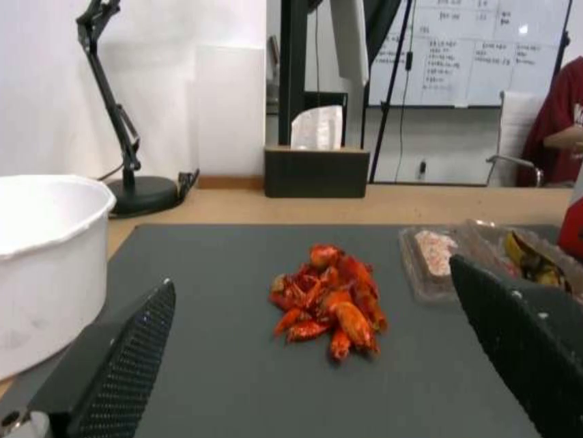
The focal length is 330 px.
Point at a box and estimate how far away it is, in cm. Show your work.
Location: (295, 173)
Edge pixels: (264, 171), (366, 172)
Size in pixels = √((366 - 264)² + (172 - 171)²) = 102 px
Real size ≈ 22.5 cm
Depth = focal length × real size / size in pixels = 330 × 22.5 / 102 = 72.8 cm
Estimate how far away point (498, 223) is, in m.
0.630
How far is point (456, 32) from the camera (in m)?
2.382
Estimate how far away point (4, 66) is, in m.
0.717
